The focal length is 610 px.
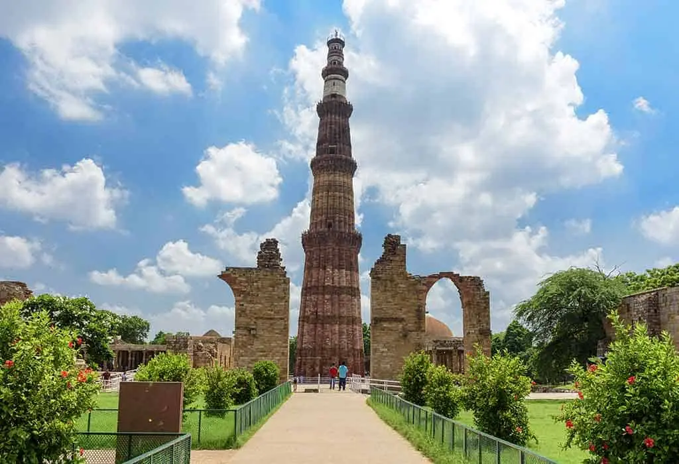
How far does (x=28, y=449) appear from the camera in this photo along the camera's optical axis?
5562mm

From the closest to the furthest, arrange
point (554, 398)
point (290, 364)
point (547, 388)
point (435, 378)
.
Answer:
point (435, 378), point (554, 398), point (547, 388), point (290, 364)

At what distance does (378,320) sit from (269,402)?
11468 mm

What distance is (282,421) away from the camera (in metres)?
14.3

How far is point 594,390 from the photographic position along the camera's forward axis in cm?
603

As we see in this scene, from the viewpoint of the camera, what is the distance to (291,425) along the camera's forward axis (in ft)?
44.3

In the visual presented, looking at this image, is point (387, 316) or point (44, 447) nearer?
point (44, 447)

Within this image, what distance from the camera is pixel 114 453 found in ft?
26.6

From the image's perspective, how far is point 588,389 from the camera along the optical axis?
6113 mm

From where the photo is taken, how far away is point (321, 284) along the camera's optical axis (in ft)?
145

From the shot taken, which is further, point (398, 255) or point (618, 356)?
point (398, 255)

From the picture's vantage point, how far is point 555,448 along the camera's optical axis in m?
10.9

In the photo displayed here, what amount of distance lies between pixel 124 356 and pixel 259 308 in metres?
33.8

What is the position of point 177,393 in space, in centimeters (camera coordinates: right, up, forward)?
(-217, -216, 815)

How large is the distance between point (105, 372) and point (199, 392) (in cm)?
1459

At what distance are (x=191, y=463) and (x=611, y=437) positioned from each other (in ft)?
20.1

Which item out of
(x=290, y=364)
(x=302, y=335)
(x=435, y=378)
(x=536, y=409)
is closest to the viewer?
(x=435, y=378)

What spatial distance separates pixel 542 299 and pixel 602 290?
239 cm

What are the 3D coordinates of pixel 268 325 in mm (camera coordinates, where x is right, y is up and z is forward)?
(-3034, -4002, 26125)

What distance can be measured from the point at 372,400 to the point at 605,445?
13878mm

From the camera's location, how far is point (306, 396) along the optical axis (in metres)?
22.5

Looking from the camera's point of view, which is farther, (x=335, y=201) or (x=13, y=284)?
(x=335, y=201)

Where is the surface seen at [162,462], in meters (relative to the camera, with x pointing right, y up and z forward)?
(-1.87, -2.44, 6.43)
